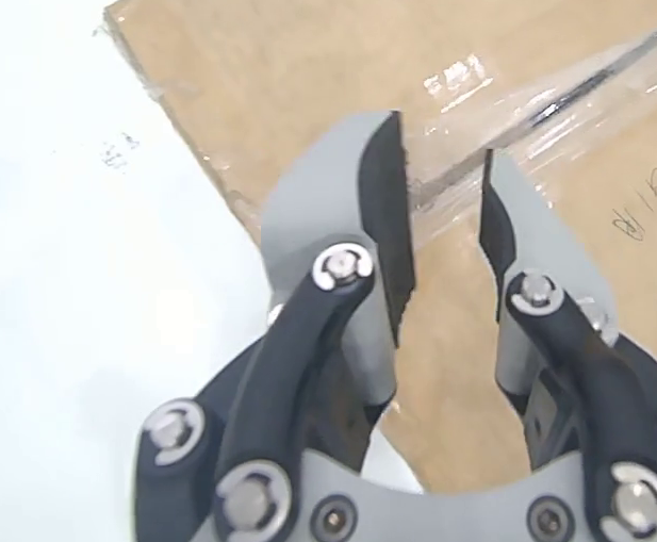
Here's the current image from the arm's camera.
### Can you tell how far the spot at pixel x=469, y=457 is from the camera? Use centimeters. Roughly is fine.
21 centimeters

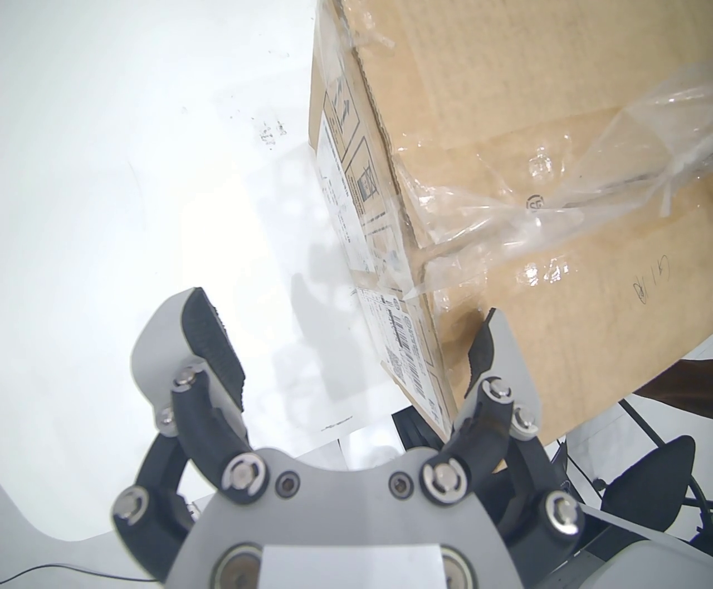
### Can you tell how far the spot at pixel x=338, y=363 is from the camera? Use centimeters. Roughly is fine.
28 centimeters

